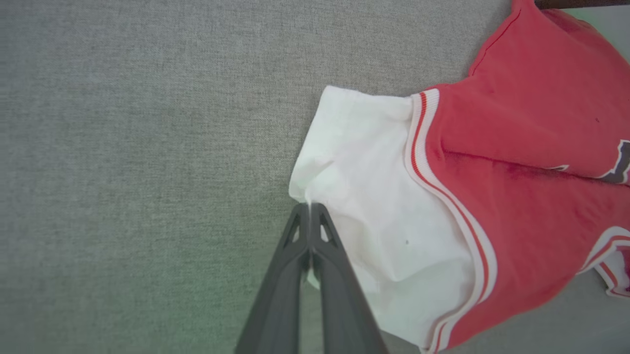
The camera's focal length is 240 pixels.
the spot at pixel (196,264) distance to camera ... 113 mm
the spot at pixel (67,286) distance to camera ... 101 mm
the spot at pixel (105,310) distance to camera ... 103 mm
